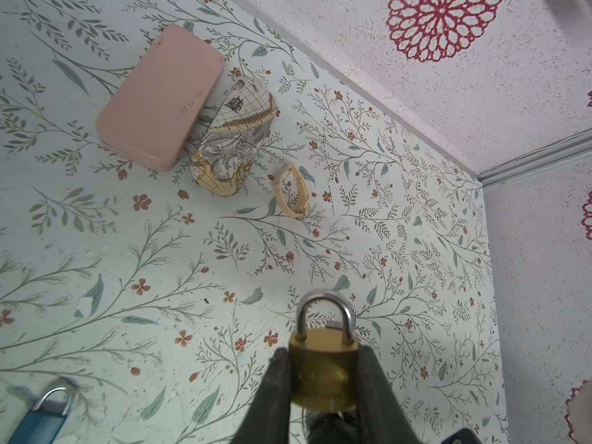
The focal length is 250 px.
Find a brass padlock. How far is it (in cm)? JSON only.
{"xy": [322, 349], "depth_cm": 8.7}
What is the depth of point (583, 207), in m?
0.561
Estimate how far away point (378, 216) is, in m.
0.454
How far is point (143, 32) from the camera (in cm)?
30.7
